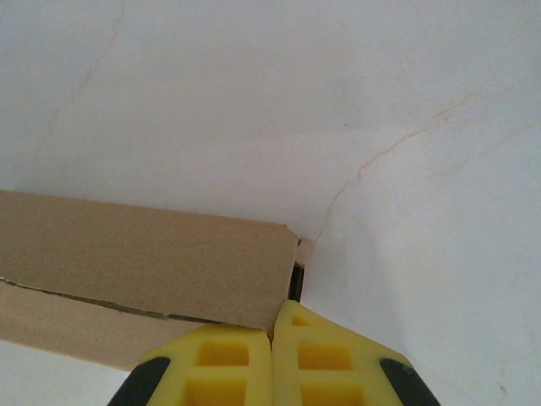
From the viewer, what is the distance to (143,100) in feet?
0.985

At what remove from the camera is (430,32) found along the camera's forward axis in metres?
0.268

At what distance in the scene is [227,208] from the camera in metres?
0.283

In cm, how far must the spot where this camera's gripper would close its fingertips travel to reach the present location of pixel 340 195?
19.0

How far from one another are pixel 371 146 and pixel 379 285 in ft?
0.365

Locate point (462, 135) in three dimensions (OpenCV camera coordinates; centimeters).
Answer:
(15.3, -5.3, 26.0)

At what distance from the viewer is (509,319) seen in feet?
0.811

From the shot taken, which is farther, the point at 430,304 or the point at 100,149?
the point at 100,149

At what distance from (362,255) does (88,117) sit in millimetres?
275

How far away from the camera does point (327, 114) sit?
276 mm

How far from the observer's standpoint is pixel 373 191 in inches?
10.51

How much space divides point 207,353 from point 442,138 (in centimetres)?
25.7

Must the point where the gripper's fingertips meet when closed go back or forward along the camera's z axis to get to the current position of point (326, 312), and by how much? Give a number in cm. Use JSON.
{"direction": "forward", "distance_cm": 17.2}

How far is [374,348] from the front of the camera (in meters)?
0.068

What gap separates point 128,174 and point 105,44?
0.127 metres

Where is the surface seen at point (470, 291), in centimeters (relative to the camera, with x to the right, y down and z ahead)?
(15.4, 6.8, 25.2)

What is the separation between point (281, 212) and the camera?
0.276 meters

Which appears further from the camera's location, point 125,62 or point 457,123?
point 125,62

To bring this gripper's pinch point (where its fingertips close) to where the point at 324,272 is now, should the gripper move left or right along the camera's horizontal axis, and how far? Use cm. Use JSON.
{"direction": "right", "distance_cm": 4.3}

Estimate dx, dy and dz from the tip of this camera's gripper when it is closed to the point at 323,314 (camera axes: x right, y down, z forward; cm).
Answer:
(4.2, 5.6, 17.3)

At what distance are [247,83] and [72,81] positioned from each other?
0.170m

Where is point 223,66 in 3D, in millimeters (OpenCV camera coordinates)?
(-40, -120, 291)

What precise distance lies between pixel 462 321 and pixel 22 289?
278 mm

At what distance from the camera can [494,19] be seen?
0.261 m

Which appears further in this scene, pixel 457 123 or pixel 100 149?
pixel 100 149
